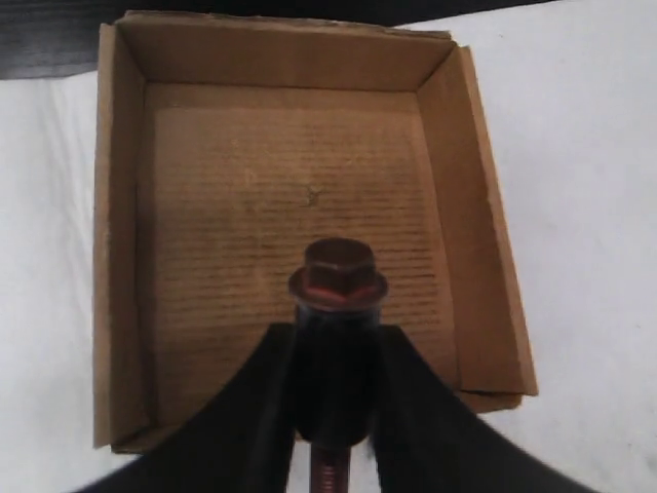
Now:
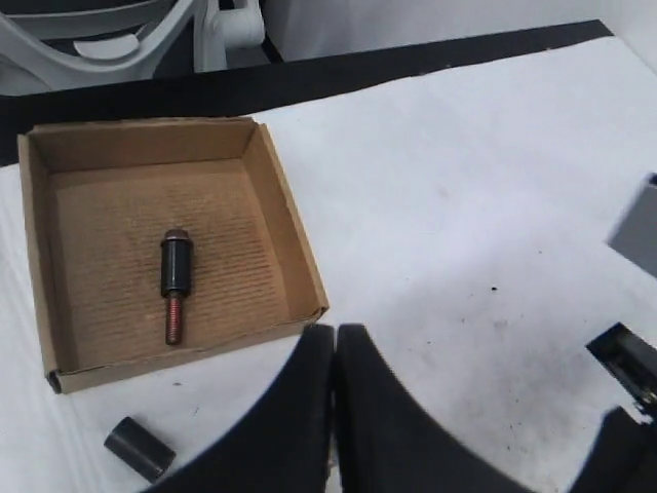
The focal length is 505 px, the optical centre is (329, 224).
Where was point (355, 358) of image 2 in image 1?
on the gripper
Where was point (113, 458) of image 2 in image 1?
out of view
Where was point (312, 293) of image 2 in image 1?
[512, 357]
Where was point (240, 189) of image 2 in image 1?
[408, 143]
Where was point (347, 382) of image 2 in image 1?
on the gripper
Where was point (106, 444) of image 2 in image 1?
out of view
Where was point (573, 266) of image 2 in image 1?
out of view
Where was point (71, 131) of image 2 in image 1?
[181, 27]
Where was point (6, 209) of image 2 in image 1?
[82, 130]
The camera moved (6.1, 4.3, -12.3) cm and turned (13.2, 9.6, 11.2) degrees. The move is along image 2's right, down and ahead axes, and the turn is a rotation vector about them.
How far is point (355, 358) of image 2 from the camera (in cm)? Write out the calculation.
Match in image 1: it moves with the camera, so can't triangulate
Depth ≈ 9.7 cm
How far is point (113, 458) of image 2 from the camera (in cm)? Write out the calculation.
Match in image 1: out of view, so can't triangulate
Depth ≈ 27.0 cm
